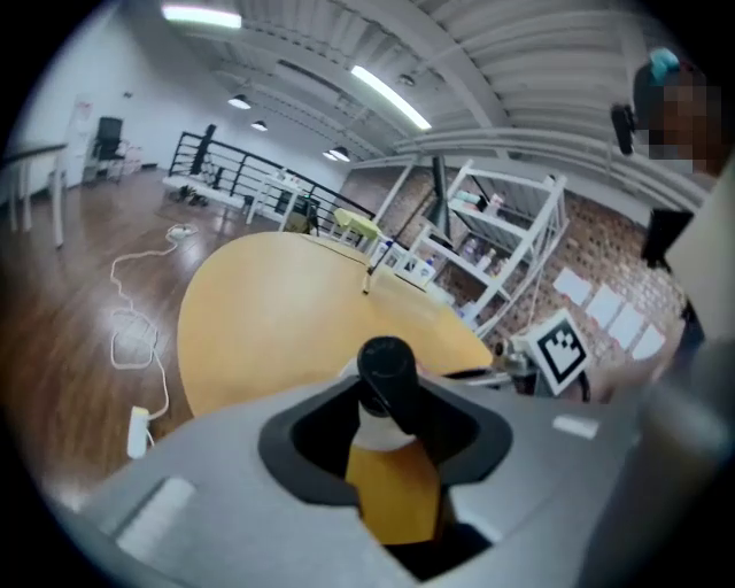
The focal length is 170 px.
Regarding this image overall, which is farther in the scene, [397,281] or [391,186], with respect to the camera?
[391,186]

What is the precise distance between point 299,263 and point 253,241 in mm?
143

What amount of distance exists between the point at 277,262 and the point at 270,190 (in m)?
3.228

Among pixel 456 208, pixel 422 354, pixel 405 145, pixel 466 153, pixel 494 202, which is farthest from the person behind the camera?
pixel 405 145

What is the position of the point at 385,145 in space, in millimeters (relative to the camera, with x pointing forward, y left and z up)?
(3661, -246, 3768)

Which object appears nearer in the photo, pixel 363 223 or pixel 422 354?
pixel 422 354

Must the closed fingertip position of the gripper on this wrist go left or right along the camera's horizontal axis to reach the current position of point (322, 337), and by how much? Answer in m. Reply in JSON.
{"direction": "left", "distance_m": 0.098}

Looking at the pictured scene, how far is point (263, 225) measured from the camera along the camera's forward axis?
2363 millimetres

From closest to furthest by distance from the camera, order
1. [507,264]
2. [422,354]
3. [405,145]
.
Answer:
[422,354], [507,264], [405,145]

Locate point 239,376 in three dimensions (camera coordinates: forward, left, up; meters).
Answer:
(0.154, 0.155, -0.096)

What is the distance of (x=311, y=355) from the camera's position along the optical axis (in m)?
0.238

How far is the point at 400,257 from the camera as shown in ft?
6.540

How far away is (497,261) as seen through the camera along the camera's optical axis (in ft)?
5.075

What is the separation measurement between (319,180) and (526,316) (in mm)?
5821

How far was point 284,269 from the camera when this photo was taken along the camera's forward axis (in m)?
0.383

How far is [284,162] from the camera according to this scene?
12.532ft

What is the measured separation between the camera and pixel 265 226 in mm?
2375

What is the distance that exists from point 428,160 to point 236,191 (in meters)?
3.797

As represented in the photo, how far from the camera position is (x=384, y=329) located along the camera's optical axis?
0.400 meters

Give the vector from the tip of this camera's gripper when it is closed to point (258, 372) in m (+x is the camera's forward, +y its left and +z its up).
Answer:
(0.062, 0.147, -0.044)

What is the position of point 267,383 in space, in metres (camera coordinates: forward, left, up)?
(0.168, 0.127, -0.107)

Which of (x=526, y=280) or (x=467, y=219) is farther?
(x=467, y=219)

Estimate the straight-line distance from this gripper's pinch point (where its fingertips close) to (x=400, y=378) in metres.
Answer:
0.020

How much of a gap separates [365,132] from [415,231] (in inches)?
121.93

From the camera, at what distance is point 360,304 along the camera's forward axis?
1.432ft

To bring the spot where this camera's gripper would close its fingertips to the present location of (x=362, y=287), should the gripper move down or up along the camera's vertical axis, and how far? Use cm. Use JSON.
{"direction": "up", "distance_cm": 6.5}

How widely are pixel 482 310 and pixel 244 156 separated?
13.942ft
